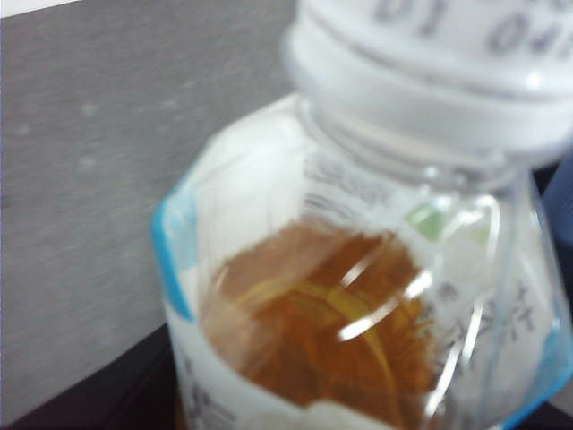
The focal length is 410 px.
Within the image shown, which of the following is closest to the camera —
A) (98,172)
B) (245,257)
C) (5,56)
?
(245,257)

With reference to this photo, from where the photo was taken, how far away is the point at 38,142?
1.276ft

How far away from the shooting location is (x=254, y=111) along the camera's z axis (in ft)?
1.365

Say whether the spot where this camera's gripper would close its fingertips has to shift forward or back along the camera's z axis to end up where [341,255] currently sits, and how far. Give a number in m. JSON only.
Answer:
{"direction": "forward", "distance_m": 0.065}

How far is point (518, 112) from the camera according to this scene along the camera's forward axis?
30.3 cm

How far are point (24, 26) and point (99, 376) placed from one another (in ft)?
1.828

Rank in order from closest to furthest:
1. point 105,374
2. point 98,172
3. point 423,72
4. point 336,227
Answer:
point 105,374 < point 336,227 < point 423,72 < point 98,172

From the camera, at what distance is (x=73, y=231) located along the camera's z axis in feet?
1.112

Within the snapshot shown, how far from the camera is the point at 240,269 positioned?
0.554 feet

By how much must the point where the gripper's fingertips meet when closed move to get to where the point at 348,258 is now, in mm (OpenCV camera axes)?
(25, -10, 65)

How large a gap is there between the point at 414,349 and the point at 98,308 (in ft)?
0.911

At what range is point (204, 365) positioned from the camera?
95mm

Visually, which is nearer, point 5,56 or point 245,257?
point 245,257

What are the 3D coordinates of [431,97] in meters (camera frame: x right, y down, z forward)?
(0.103, -0.089, 0.306)

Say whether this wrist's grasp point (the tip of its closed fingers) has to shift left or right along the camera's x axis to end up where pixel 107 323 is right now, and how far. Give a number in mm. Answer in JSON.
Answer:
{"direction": "left", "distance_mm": 137}

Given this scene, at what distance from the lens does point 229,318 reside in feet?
0.360

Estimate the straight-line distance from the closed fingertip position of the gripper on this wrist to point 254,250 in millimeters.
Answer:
64

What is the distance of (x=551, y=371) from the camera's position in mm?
195

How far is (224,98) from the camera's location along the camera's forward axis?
16.74 inches

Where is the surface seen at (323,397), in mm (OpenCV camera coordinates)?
(5, 31, 69)

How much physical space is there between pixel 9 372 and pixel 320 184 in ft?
0.830

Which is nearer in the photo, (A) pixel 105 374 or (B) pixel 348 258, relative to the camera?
(A) pixel 105 374

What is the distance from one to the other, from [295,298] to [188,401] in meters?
0.047

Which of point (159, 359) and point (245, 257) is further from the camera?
point (245, 257)

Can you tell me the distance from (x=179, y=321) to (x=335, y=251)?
3.52 inches

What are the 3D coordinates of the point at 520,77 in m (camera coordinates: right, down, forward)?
(0.180, -0.110, 0.324)

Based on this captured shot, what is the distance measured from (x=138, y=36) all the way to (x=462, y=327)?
47.1cm
